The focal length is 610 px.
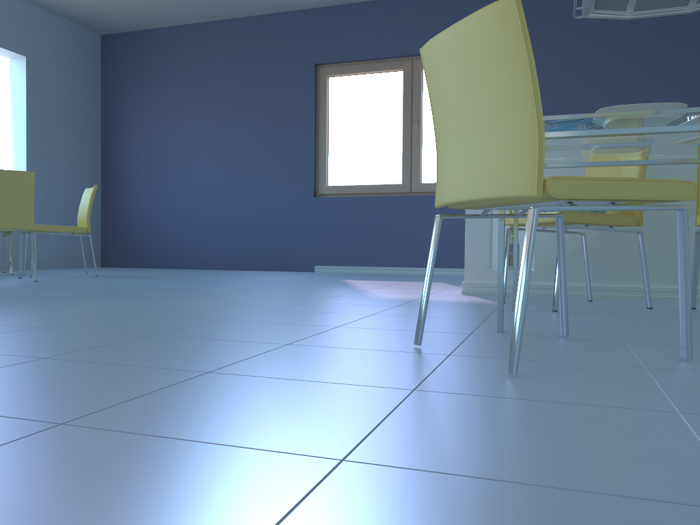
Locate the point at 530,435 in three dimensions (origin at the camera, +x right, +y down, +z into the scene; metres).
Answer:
(0.23, 0.22, 0.76)

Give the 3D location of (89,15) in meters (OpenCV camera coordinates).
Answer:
(-2.57, -2.43, 5.97)

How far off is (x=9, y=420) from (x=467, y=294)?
8.37 ft

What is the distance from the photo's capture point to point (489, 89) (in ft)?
3.93

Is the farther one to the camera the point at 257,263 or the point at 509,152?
the point at 257,263

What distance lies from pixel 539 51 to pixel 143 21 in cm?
386

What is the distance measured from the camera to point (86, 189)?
4.86 m

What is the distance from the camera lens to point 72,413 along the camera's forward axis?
2.76ft

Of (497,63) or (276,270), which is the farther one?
(276,270)

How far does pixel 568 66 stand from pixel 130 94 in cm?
437

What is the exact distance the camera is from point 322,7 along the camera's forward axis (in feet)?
18.7

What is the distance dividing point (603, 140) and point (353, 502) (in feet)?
5.50

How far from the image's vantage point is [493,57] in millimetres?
1170

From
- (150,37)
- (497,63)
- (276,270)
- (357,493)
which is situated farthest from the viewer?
(150,37)

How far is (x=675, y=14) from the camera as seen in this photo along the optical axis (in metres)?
3.34

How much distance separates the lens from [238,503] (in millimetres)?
550

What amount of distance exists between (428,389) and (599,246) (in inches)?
87.7

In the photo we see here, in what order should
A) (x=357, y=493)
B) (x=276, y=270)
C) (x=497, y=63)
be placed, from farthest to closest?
1. (x=276, y=270)
2. (x=497, y=63)
3. (x=357, y=493)

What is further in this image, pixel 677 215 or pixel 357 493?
pixel 677 215

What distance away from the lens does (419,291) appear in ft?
10.9

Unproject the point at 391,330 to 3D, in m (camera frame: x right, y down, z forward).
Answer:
(0.12, 0.19, 1.72)

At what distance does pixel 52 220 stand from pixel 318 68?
2.99 m

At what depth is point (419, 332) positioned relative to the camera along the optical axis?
1.43 metres
